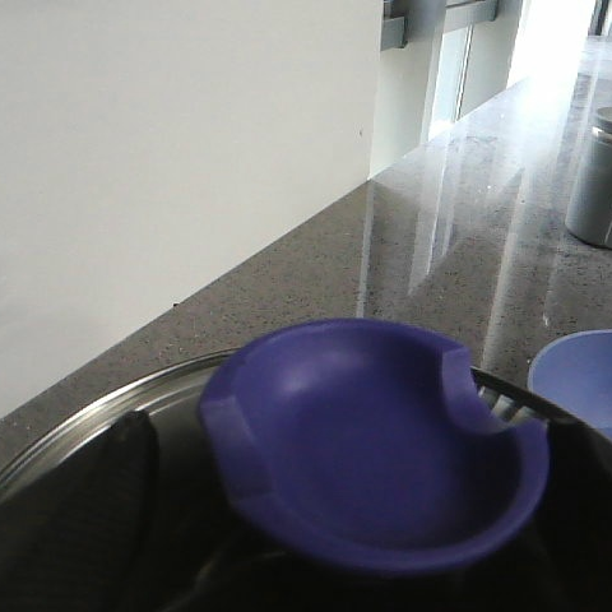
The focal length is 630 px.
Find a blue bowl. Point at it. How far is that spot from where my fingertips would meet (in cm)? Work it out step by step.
Where the fingertips would meet: at (351, 459), depth ~ 11.6 cm
Blue bowl: at (360, 449), depth ~ 11.4 cm
Forward = object depth - fingertip depth = 11.4 - 11.6 = -0.2 cm
Right of the fingertips ~ 0.2 cm
Down from the fingertips ~ -0.2 cm
Straight-line distance = sqrt(forward**2 + right**2 + down**2) = sqrt((-0.2)**2 + 0.2**2 + (-0.2)**2) = 0.3 cm
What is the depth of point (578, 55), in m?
1.687
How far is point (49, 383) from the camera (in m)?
0.386
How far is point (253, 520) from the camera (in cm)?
9.1
